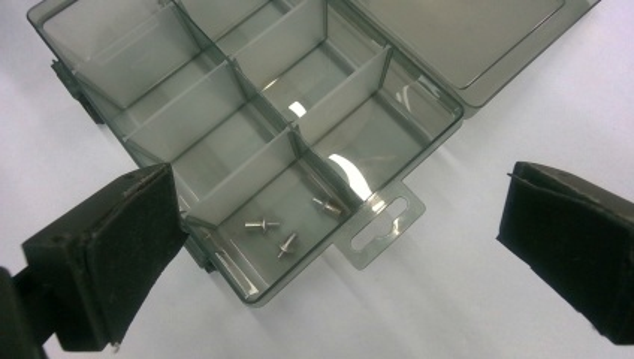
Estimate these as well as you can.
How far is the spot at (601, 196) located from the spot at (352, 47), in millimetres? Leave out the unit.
168
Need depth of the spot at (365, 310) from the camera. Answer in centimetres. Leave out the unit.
16.8
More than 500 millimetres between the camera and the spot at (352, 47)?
no
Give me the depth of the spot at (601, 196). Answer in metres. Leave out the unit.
0.065
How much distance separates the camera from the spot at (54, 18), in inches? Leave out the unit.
7.0
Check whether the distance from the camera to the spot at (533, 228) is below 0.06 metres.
no
